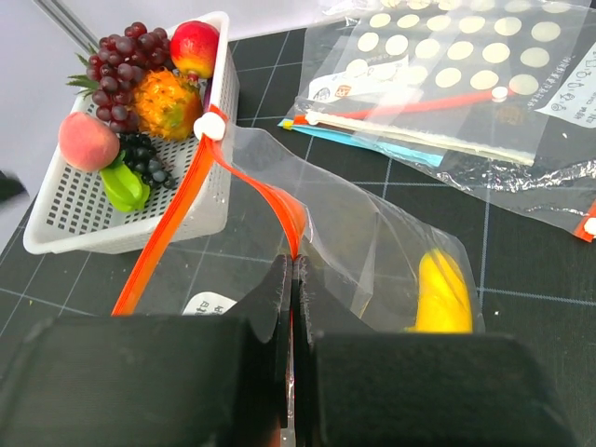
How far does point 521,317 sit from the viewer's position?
0.995 ft

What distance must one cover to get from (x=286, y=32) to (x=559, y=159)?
18.06 inches

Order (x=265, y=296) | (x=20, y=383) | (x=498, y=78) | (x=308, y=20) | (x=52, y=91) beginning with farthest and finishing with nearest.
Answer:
(x=52, y=91), (x=308, y=20), (x=498, y=78), (x=265, y=296), (x=20, y=383)

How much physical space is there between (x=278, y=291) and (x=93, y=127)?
0.475 metres

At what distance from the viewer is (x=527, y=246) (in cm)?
32.6

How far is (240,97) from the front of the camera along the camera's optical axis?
1.882 ft

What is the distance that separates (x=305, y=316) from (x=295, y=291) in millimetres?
24

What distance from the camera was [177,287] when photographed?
464mm

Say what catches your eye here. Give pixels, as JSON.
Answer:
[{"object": "zipper strip", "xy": [271, 199]}, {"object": "banana", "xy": [442, 293]}]

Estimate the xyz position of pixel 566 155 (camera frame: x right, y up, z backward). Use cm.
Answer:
(25.7, 6.5, -34.7)

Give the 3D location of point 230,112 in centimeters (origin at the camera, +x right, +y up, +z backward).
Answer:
(-9.7, 15.6, -51.3)

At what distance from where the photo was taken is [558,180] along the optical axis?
1.114 ft

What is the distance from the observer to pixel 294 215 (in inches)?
5.65

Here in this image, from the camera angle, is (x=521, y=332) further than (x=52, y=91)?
No

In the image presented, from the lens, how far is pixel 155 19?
0.698 meters

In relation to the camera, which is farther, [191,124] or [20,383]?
[191,124]

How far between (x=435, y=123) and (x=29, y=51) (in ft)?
2.474

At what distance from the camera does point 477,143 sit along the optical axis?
38.5 centimetres
